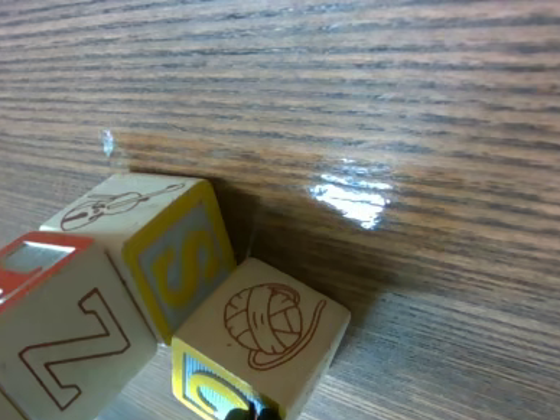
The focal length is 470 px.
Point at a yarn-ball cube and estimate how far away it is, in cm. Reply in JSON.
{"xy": [260, 338], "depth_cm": 10.1}
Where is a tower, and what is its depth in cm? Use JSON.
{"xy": [58, 332], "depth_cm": 8.6}
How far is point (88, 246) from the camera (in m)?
0.090
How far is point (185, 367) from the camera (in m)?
0.104
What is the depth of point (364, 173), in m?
0.085
